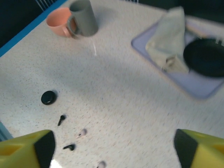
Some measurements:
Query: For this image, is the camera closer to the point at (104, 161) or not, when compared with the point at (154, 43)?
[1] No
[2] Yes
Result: [2] Yes
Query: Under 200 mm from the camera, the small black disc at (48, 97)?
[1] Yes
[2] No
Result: [2] No
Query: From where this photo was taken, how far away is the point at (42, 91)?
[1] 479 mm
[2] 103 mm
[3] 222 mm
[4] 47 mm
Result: [1] 479 mm
